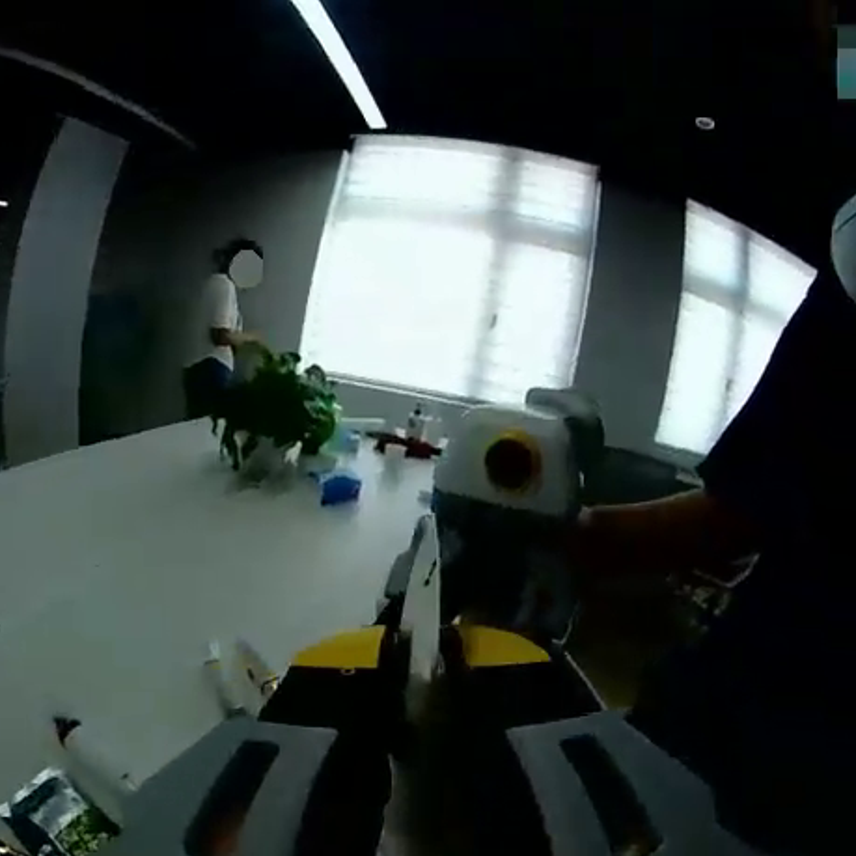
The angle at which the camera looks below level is 11°.
